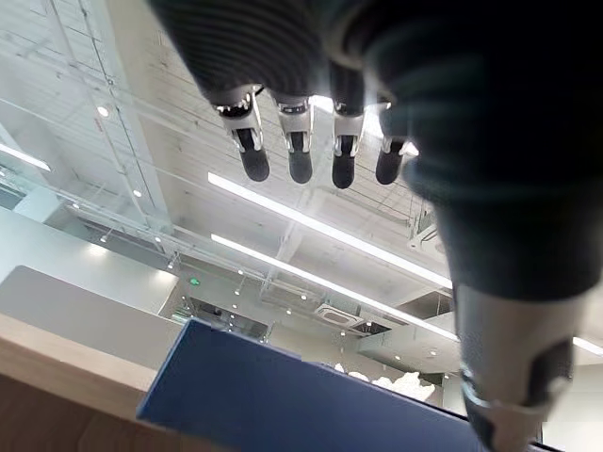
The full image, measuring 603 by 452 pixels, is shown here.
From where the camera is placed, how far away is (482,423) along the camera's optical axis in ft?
0.269

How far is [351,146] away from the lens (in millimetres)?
178

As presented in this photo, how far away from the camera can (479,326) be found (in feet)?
0.225

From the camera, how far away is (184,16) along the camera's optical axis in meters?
0.069

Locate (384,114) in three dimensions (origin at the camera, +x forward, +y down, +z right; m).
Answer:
(0.086, -0.037, 0.022)

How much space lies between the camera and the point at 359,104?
89 millimetres

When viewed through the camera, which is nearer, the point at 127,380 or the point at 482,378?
the point at 482,378

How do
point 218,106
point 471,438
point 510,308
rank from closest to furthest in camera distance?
point 510,308, point 218,106, point 471,438

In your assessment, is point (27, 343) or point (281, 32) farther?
point (27, 343)

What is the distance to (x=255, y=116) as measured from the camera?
0.461ft

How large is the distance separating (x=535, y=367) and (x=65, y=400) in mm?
196

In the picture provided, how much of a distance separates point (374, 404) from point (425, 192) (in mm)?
122

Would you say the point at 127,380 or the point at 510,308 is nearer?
the point at 510,308

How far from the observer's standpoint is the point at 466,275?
65 mm

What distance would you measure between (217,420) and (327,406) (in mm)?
50

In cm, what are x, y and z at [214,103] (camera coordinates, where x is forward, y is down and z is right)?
(10.3, -4.9, -3.3)

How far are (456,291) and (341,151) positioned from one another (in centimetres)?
13.1

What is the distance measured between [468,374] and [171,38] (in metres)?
0.117

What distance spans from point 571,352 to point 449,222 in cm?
4.3

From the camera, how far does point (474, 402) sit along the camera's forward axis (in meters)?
0.079

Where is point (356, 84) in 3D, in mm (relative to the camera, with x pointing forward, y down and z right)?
(78, -42, 13)

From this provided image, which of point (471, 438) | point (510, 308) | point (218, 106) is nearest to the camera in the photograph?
point (510, 308)

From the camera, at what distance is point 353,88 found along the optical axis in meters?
0.079
